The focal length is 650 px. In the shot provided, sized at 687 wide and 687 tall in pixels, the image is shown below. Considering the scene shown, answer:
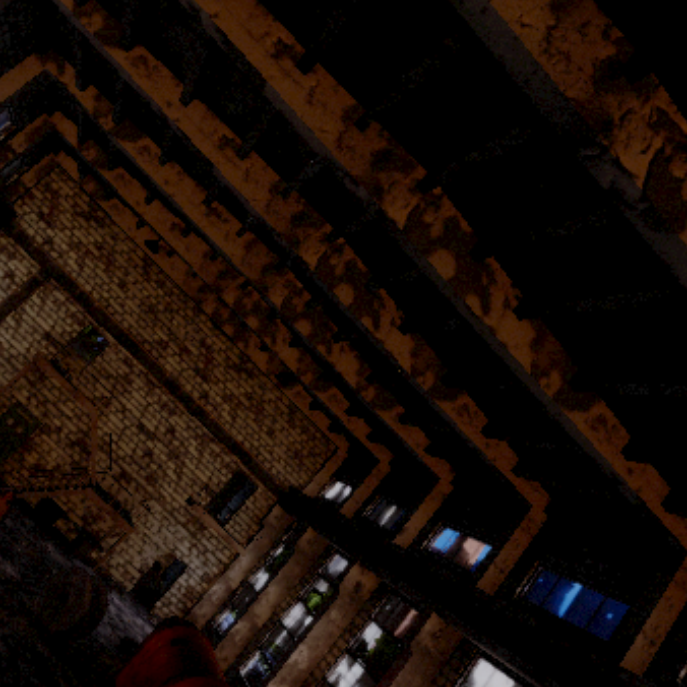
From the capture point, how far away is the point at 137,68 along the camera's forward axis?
1379 centimetres

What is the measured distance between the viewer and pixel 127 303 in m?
26.5

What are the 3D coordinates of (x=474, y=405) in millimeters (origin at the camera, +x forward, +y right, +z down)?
(16617, 3201, 1501)

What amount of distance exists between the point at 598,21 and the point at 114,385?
2341 centimetres

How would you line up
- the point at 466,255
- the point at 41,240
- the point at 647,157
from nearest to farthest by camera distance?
the point at 647,157 → the point at 466,255 → the point at 41,240

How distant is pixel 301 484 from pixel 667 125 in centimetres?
2417

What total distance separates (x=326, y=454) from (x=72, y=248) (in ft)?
46.3

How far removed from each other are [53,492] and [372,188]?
17.7 meters

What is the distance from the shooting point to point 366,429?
2529cm

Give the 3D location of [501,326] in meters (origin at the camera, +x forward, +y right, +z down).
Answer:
(11.64, 2.72, -0.33)

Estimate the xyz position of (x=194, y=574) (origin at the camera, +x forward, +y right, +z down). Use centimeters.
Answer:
(2718, -630, 951)

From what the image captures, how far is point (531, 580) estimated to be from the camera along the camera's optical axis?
1616 centimetres

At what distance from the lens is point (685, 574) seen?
1291 cm

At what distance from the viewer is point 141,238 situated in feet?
86.9

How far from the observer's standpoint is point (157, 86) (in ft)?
45.7

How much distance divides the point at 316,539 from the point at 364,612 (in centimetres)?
495

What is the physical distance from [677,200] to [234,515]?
2402 cm

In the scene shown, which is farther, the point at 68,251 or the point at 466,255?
the point at 68,251

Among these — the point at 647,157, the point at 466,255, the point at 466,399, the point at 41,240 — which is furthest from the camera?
the point at 41,240

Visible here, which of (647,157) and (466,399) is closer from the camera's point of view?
(647,157)

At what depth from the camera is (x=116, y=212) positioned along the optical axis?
26138 millimetres

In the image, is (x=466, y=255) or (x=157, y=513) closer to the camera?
(x=466, y=255)

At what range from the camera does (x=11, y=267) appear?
24896mm
